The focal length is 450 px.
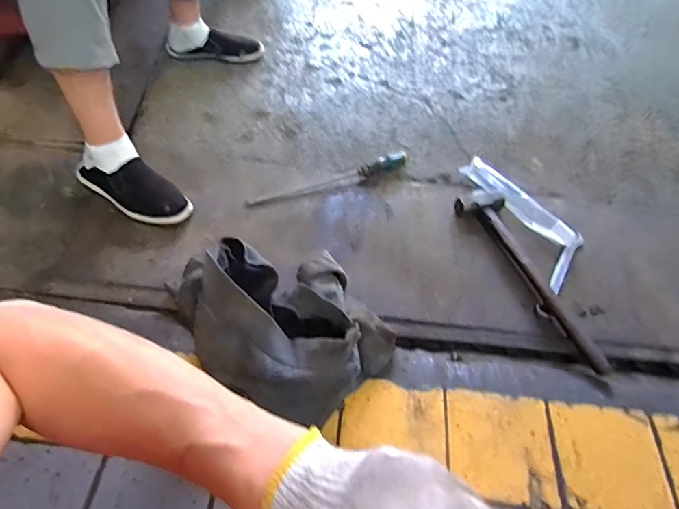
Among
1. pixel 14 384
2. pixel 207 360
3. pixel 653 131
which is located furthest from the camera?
pixel 653 131

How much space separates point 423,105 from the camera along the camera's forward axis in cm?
118.4

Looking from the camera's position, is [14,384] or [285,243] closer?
[14,384]

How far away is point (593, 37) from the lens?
144.6 centimetres

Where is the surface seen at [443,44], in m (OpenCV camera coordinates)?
(0.316, -0.641, 1.364)

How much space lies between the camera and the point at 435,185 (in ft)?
3.31

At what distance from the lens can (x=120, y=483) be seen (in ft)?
1.90

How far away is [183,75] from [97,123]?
0.44 m

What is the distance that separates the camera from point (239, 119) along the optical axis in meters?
1.09

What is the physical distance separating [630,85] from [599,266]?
77.4cm

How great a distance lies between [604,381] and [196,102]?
3.473ft

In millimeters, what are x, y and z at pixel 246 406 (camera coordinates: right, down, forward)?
(-64, 104, 308)

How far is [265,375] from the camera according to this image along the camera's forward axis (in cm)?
60.9

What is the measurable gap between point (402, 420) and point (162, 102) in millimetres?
950

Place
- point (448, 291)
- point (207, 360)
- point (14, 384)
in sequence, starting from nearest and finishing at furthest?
point (14, 384) → point (207, 360) → point (448, 291)

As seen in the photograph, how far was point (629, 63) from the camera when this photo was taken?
1.38 m

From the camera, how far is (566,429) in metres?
0.66

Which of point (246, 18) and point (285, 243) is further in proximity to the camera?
point (246, 18)

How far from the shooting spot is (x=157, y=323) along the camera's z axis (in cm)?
74.5

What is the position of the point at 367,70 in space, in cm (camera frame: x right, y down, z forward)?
(7.8, -51.8, 126.3)

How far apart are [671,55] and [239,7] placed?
1.39 meters

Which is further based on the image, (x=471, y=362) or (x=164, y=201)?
(x=164, y=201)

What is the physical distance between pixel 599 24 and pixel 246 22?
1.16 metres
